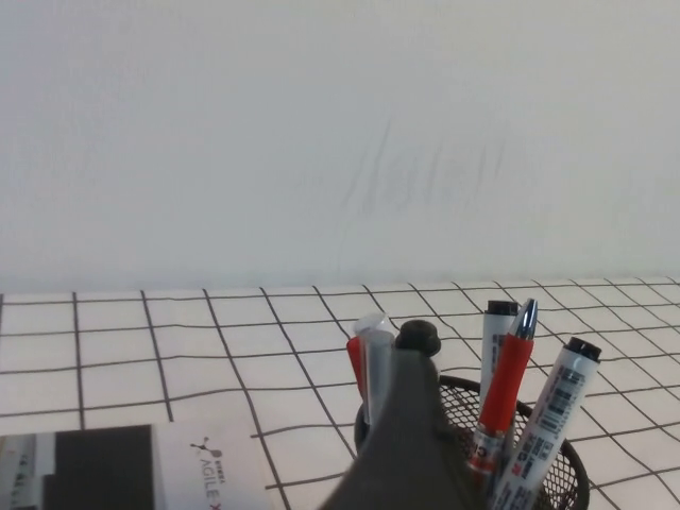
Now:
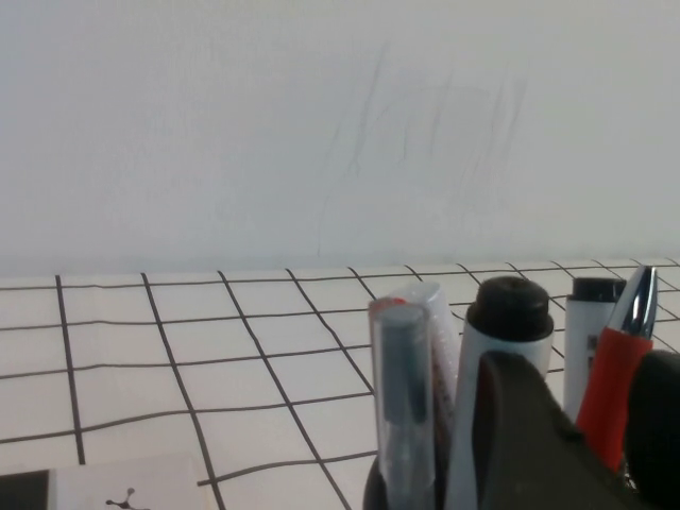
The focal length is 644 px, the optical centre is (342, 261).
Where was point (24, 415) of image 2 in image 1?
[131, 389]
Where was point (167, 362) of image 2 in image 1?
[225, 355]
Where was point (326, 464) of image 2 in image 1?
[339, 428]
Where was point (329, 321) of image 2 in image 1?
[345, 327]
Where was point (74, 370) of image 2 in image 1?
[161, 359]
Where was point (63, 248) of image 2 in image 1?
[147, 270]
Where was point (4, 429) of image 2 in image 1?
[118, 398]
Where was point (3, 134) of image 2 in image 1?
[111, 189]
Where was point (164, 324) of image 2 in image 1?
[221, 328]
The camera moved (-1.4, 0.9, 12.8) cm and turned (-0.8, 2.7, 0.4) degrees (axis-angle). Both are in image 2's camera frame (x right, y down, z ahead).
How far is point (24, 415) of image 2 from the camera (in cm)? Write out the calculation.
Same point in image 1: (131, 389)
Lens distortion: small
With the camera's turn undone = (131, 389) rotated by (0.8, -2.7, -0.4) degrees = (98, 383)
Disparity in x = 98 − 24 = 74 px
Pixels from centre = 98 − 342 = -244 px
Depth = (focal length × move right − pixels from centre × move ahead) ÷ disparity = (644 × (-1.4) − (-244) × 12.8) ÷ 74 = (-901.6 − (-3123.2)) ÷ 74 = 2221.6 ÷ 74 = 30.0 cm
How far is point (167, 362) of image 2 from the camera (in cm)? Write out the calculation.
Same point in image 1: (225, 355)
Lens distortion: small
With the camera's turn undone = (225, 355) rotated by (0.8, -2.7, -0.4) degrees = (194, 348)
Disparity in x = 194 − 167 = 27 px
Pixels from centre = 194 − 342 = -148 px
Depth = (focal length × move right − pixels from centre × move ahead) ÷ disparity = (644 × (-1.4) − (-148) × 12.8) ÷ 27 = (-901.6 − (-1894.4)) ÷ 27 = 992.8 ÷ 27 = 36.8 cm
